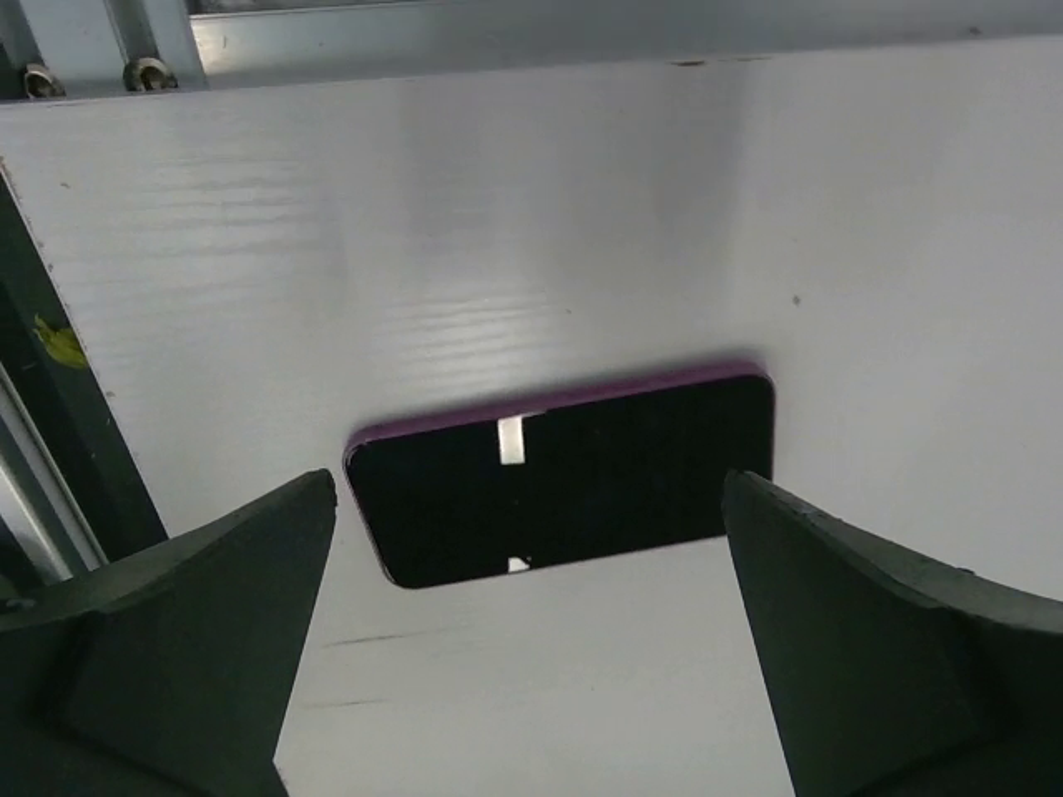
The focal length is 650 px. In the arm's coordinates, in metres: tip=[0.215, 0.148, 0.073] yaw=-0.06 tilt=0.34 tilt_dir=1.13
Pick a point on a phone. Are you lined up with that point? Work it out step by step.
Phone: at (577, 474)
Spot straight below the gripper: (503, 349)
Offset right in the picture ≈ 0.024 m
Offset up in the picture ≈ -0.046 m
Picture right, in the arm's axes = (cos(yaw), sin(yaw)) = (cos(-0.06), sin(-0.06)) = (0.998, -0.060)
Picture up, in the arm's axes = (-sin(yaw), cos(yaw)) = (0.060, 0.998)
Move = offset right × picture right + offset up × picture up = 0.024 × (0.998, -0.060) + (-0.046) × (0.060, 0.998) = (0.021, -0.047) m
Target = tip + move = (0.215, 0.148) + (0.021, -0.047) = (0.236, 0.101) m
Distance to move = √(0.021² + (-0.047)²) = 0.051 m
Lined up (within 0.02 m)? 0.051 ≥ 0.02, so no
